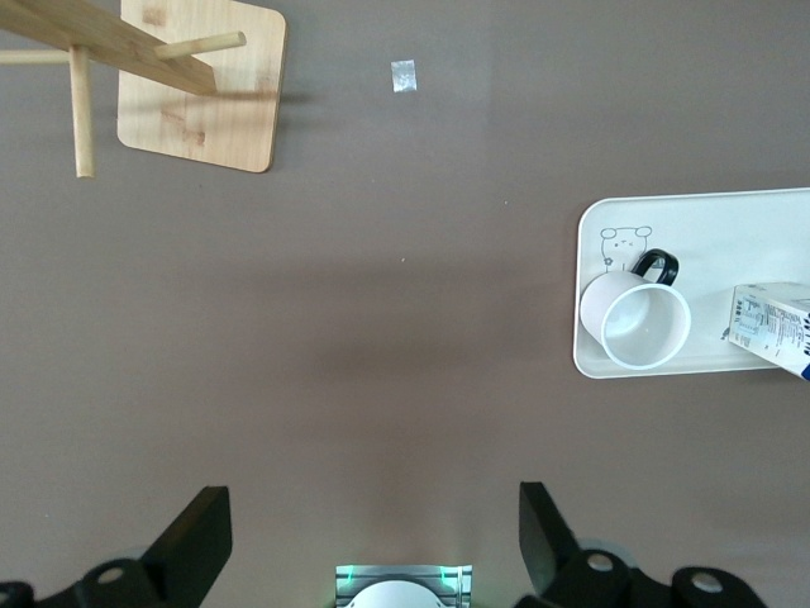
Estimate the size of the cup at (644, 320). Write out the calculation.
True size: about 10.9 cm
Edge pixels: (619, 271), (666, 361)
Size in the image = sqrt((666 - 619)^2 + (361 - 271)^2) = 102 px
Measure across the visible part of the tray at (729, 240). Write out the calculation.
True size: about 22.1 cm
Edge pixels: (687, 195), (696, 372)
Size in the image = sqrt((696 - 687)^2 + (372 - 195)^2) = 177 px
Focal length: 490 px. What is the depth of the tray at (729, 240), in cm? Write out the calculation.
Depth = focal length * true size / size in the image = 490 * 22.1 / 177 = 61.2 cm
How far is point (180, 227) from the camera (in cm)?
55.5
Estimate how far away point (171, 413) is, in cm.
62.1
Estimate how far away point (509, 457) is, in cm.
64.7
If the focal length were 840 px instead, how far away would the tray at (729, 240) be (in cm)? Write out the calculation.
Depth = focal length * true size / size in the image = 840 * 22.1 / 177 = 104.9 cm
